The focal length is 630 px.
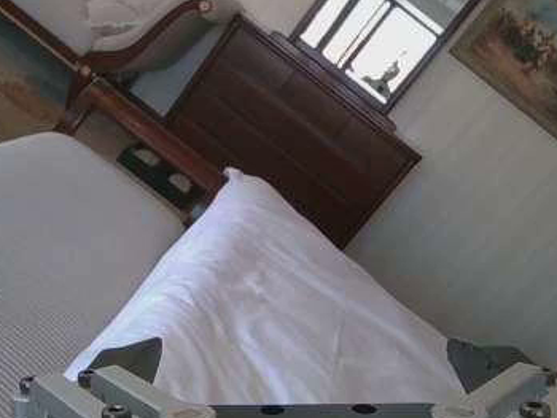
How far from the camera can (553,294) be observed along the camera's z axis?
12.163 ft

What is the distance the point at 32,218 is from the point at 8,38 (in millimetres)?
2498

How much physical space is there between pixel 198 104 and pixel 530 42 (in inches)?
71.87

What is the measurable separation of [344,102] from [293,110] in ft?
0.845

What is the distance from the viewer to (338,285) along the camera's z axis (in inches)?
57.79

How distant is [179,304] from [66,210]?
0.472 m

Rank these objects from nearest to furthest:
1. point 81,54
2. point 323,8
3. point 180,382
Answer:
1. point 180,382
2. point 81,54
3. point 323,8

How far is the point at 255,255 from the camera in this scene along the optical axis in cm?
133.1

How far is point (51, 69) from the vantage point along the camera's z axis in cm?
338.1

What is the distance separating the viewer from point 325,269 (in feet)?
4.933

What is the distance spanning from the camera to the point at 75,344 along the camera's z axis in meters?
1.005

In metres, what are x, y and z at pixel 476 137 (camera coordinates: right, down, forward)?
(1.123, -0.406, 3.560)

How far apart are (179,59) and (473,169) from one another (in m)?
1.793

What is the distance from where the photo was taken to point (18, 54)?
323.7 cm

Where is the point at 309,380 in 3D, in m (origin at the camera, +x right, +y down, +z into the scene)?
(0.050, 0.276, 1.006)

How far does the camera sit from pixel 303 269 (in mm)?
1419

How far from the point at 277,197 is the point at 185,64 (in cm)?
204.3

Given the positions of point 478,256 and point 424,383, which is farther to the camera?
point 478,256

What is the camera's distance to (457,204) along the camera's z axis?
3.657m

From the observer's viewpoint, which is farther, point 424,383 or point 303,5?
point 303,5

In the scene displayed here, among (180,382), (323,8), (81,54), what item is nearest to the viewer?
(180,382)

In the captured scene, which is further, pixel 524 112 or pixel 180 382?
pixel 524 112

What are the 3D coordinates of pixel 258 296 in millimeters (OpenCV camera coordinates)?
(-37, 162, 1165)
